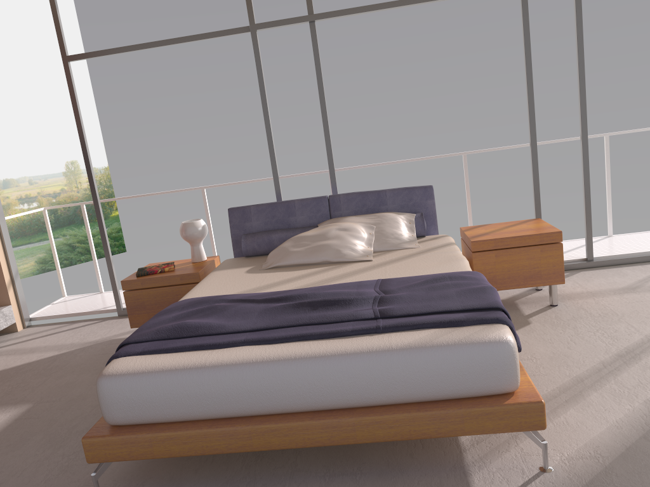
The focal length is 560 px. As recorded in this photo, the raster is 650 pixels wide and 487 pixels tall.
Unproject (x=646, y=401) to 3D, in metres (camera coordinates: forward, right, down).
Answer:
(2.69, 1.54, 0.75)

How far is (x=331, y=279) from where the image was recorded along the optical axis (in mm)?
3489

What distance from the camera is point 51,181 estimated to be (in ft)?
70.8

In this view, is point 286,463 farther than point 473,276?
No

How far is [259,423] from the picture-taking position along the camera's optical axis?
2366 mm

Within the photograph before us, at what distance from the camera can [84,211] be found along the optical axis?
236 inches

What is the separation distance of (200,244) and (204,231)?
0.41ft

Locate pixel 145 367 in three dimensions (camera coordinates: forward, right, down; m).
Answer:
(2.47, -0.79, 0.54)

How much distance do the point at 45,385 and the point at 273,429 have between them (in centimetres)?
237

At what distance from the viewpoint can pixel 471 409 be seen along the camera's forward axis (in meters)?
2.26

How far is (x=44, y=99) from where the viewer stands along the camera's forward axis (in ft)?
69.8

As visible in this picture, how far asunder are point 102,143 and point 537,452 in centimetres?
2331

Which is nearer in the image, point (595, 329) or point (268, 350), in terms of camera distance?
point (268, 350)

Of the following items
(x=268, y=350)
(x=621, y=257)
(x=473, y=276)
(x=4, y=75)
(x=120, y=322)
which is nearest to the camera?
(x=268, y=350)

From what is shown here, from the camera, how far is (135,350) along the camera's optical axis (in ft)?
8.71

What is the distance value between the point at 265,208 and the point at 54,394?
2026mm

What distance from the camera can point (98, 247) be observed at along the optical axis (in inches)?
904

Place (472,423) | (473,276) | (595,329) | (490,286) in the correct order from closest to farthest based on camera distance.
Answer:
1. (472,423)
2. (490,286)
3. (473,276)
4. (595,329)

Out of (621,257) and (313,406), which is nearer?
(313,406)

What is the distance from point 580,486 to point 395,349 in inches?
34.2

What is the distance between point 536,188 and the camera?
4777 mm

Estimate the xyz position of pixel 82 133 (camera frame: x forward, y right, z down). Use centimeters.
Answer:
(507, -218, -99)

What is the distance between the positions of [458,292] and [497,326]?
41 cm
